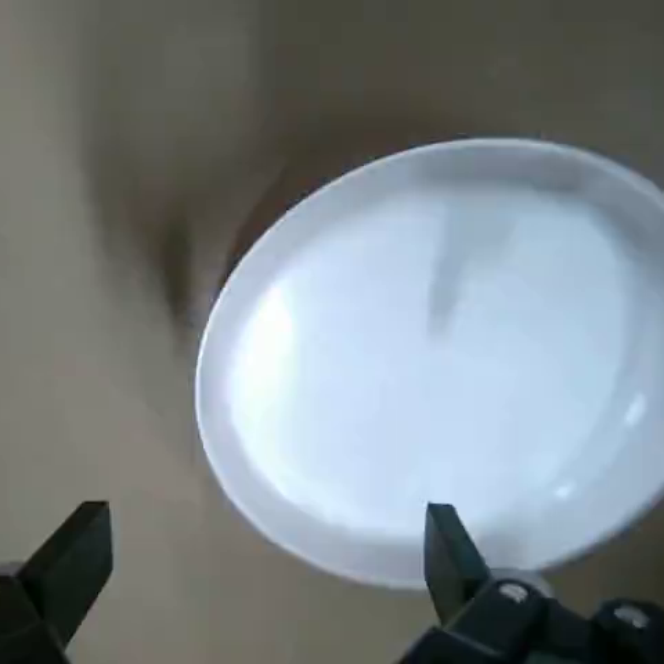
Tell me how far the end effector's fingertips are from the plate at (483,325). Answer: Approximately 12 cm
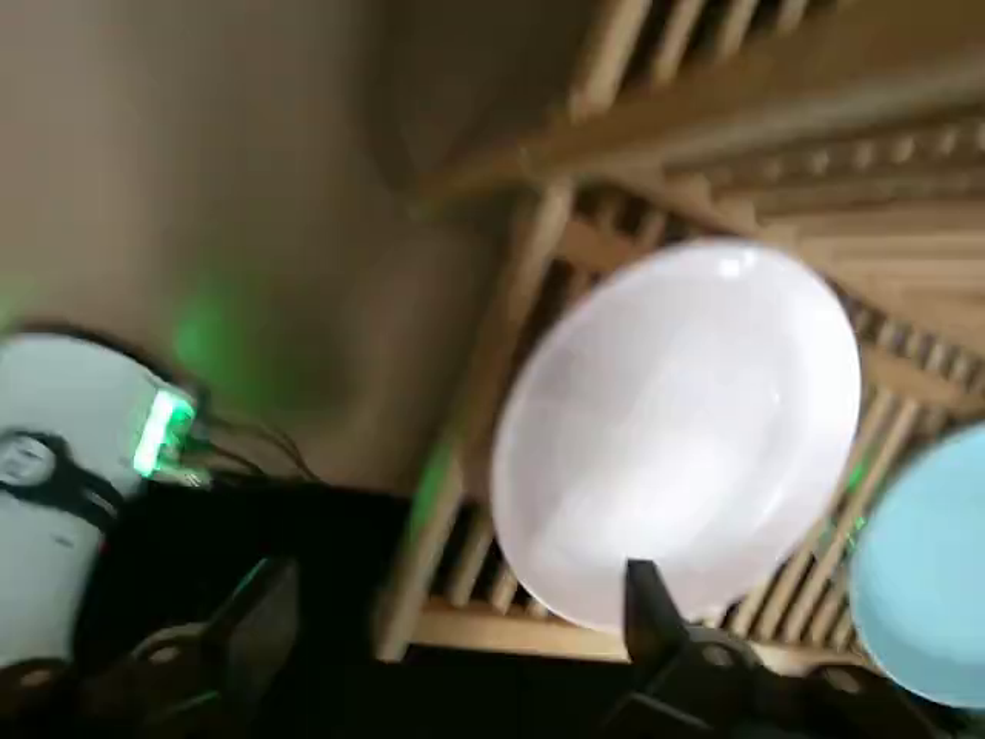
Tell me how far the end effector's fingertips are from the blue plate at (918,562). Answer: Approximately 33 cm
